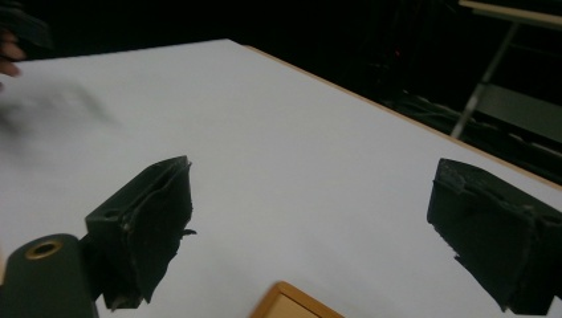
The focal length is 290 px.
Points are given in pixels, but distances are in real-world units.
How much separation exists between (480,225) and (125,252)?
8.3 cm

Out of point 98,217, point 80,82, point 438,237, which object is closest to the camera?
point 98,217

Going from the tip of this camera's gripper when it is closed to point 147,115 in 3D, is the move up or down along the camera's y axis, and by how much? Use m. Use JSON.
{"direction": "up", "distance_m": 0.066}

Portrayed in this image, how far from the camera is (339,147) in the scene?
38.5 centimetres

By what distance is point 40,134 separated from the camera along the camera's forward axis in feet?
1.112

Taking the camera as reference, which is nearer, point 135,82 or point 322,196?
point 322,196

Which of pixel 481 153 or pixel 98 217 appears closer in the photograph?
pixel 98 217

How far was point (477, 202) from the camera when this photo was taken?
0.070 m

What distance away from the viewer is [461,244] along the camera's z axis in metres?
0.076

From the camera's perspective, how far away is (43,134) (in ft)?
1.114

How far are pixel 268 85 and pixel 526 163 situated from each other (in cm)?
158.9

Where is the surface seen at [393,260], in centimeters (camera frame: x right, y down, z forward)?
(9.8, 8.9, 24.9)

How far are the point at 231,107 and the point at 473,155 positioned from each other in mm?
361

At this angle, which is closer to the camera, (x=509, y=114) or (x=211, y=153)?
(x=211, y=153)

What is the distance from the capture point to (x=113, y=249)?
0.201 feet

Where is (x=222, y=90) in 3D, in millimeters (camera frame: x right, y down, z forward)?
(-100, -116, 491)

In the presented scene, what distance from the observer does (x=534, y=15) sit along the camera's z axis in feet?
3.177

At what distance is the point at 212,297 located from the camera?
20.7 centimetres

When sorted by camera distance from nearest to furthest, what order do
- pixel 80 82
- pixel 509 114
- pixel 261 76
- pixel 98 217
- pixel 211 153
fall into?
pixel 98 217 < pixel 211 153 < pixel 80 82 < pixel 261 76 < pixel 509 114

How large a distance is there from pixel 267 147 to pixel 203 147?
0.257ft

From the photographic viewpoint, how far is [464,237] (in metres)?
0.075

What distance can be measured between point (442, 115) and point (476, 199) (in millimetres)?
2013

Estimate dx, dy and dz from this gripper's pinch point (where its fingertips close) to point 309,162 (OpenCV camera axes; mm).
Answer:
(27, -2, 240)

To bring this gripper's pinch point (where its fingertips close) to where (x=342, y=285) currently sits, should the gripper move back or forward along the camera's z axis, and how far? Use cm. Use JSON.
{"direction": "forward", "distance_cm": 11.3}

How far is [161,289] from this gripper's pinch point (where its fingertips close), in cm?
16.1

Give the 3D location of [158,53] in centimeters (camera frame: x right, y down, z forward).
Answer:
(-25.8, -22.2, 60.5)

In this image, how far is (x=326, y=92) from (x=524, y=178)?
1.058 ft
